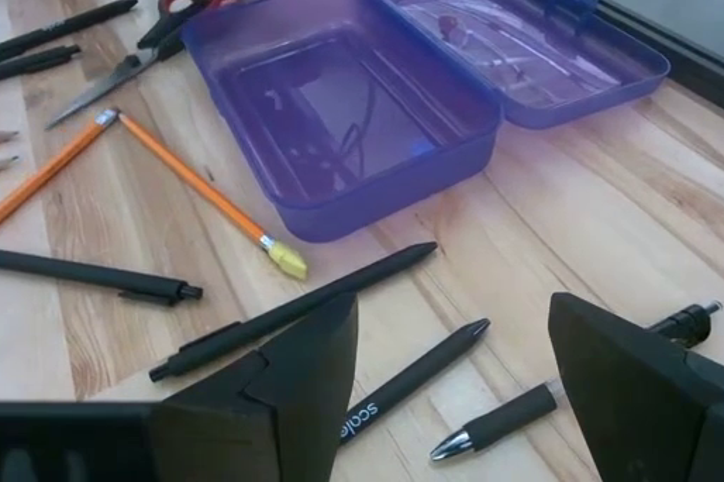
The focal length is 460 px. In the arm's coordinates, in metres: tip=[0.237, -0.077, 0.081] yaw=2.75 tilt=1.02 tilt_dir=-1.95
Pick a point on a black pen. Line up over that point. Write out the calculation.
Black pen: at (430, 364)
Where the gripper would land: (444, 425)
Error right in the image ≈ -0.005 m
Error up in the image ≈ 0.024 m
Image right, in the arm's axes = (cos(yaw), sin(yaw)) = (cos(2.75), sin(2.75)) = (-0.924, 0.382)
Image up, in the arm's axes = (-sin(yaw), cos(yaw)) = (-0.382, -0.924)
Move = error right · image right + error up · image up = -0.005 · (-0.924, 0.382) + 0.024 · (-0.382, -0.924) = (-0.005, -0.024) m
Target = tip + move = (0.237, -0.077) + (-0.005, -0.024) = (0.232, -0.101) m
Length of the move = √((-0.005)² + (-0.024)²) = 0.025 m
Already lined up (within 0.02 m)? 0.025 ≥ 0.02, so no
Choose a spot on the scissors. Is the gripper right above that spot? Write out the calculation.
Scissors: at (161, 44)
Where the gripper would land: (444, 425)
Error right in the image ≈ -0.212 m
Error up in the image ≈ 0.285 m
Image right, in the arm's axes = (cos(yaw), sin(yaw)) = (cos(2.75), sin(2.75)) = (-0.924, 0.382)
Image up, in the arm's axes = (-sin(yaw), cos(yaw)) = (-0.382, -0.924)
Move = error right · image right + error up · image up = -0.212 · (-0.924, 0.382) + 0.285 · (-0.382, -0.924) = (0.087, -0.344) m
Target = tip + move = (0.237, -0.077) + (0.087, -0.344) = (0.324, -0.421) m
Length of the move = √(0.087² + (-0.344)²) = 0.355 m
Lined up (within 0.02 m)? 0.355 ≥ 0.02, so no
